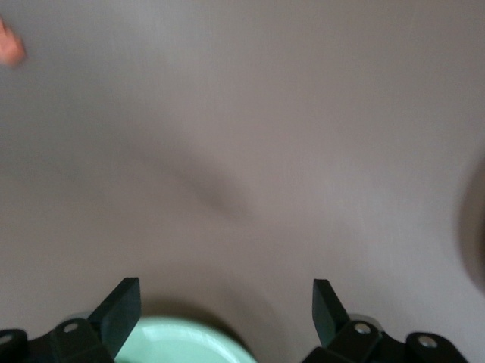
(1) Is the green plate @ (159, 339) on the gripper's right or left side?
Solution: left
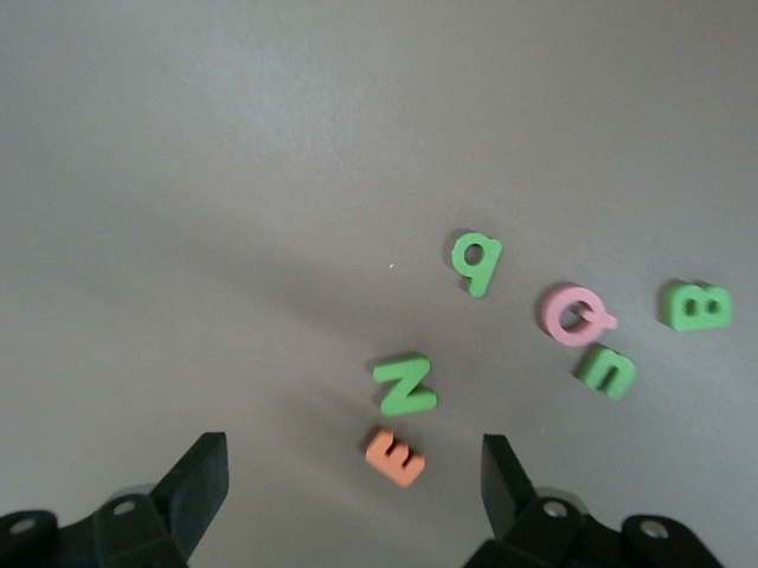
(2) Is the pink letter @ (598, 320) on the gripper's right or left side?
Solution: right
